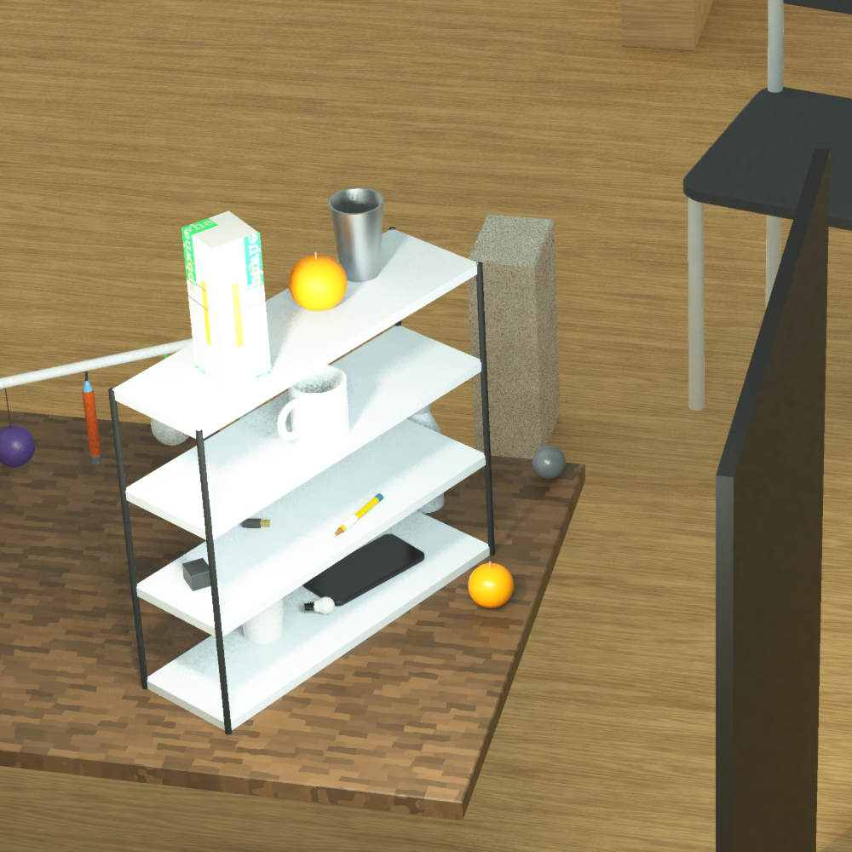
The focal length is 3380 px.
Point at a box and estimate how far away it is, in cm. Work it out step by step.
Position in the image: (227, 300)
Endpoints: (219, 215), (235, 385)
Size in pixels = sqrt((235 - 219)^2 + (385 - 215)^2) = 171 px
Physical size ≈ 20.8 cm
Depth = focal length * physical size / size in pixels = 3380 * 20.8 / 171 = 411.1 cm
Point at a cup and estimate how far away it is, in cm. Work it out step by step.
Position in the image: (358, 231)
Endpoints: (355, 187), (355, 281)
Size in pixels = 281 - 187 = 94 px
Physical size ≈ 11.8 cm
Depth = focal length * physical size / size in pixels = 3380 * 11.8 / 94 = 424.3 cm
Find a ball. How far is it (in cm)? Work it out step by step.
Position in the image: (549, 462)
Endpoints: (532, 462), (565, 462)
Size in pixels = 565 - 532 = 33 px
Physical size ≈ 4.5 cm
Depth = focal length * physical size / size in pixels = 3380 * 4.5 / 33 = 460.9 cm
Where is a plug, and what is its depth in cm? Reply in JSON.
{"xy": [256, 522], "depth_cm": 432.9}
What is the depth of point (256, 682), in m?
4.299
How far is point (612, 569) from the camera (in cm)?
569.0
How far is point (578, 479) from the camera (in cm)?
468.5
